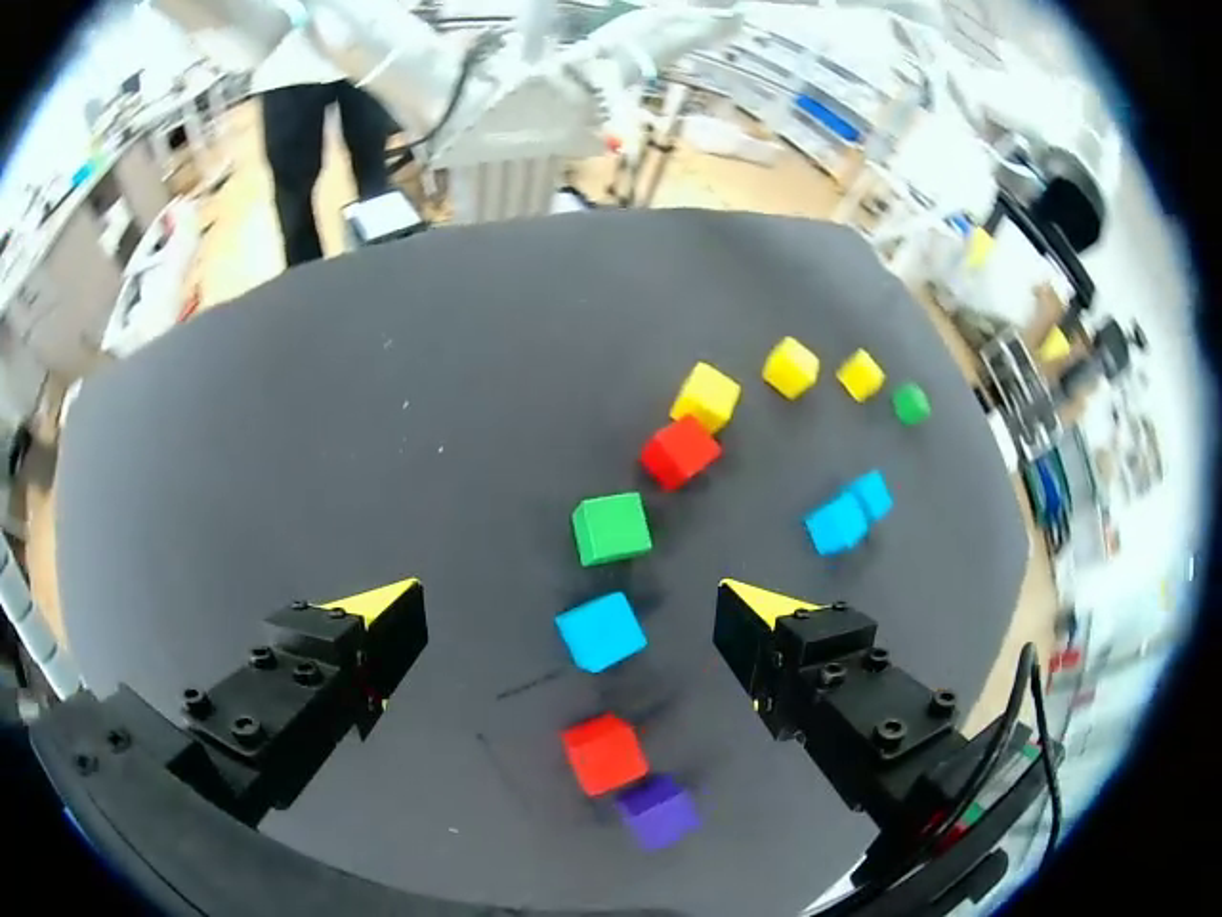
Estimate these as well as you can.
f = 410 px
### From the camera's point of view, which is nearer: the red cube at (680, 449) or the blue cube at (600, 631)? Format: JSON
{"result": "blue cube"}

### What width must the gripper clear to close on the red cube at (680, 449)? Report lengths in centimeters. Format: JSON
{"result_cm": 3.8}

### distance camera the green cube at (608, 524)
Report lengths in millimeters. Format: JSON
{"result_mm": 188}

